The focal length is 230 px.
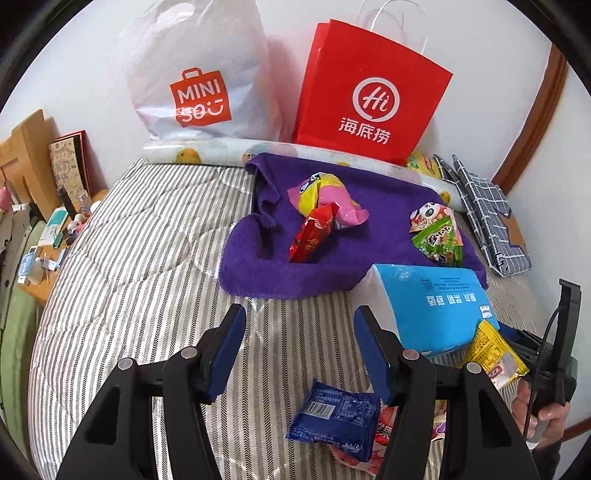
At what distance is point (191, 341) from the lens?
6.43 inches

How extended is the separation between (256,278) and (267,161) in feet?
0.655

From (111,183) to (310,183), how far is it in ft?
2.082

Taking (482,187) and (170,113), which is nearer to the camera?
(170,113)

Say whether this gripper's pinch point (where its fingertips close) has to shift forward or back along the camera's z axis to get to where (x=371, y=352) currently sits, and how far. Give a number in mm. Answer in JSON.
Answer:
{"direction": "back", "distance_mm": 46}

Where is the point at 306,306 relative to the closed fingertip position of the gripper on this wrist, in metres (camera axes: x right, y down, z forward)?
(0.006, 0.017, 0.080)

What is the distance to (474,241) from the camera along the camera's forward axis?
38.4cm

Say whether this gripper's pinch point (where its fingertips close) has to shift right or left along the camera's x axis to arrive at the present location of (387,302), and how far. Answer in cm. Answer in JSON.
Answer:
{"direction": "right", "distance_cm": 6.8}

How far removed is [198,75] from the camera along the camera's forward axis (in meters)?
0.226

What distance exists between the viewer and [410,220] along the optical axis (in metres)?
0.339

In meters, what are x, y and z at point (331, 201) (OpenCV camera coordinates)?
(0.033, -0.051, 0.230)

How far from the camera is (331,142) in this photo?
0.375 m

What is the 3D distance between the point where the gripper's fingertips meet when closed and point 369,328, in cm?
4.9

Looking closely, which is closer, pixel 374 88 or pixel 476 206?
pixel 374 88

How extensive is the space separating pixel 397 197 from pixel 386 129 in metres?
0.127

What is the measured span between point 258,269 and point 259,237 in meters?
0.034

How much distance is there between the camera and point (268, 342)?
17.9 cm

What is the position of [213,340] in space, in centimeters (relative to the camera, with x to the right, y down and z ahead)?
(-3.4, 3.6, 8.1)

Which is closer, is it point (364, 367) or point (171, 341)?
point (171, 341)

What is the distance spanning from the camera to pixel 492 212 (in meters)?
0.420

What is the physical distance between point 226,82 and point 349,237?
0.280 m

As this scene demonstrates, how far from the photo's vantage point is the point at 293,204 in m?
0.269

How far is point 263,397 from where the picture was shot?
0.147m

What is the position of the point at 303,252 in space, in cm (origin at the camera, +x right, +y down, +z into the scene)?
(0.3, 0.1, 20.0)

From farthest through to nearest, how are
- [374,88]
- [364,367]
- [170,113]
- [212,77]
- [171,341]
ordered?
[374,88], [170,113], [212,77], [364,367], [171,341]

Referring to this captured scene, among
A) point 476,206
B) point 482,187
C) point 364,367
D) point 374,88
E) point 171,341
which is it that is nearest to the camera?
point 171,341

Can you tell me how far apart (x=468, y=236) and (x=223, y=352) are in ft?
1.665
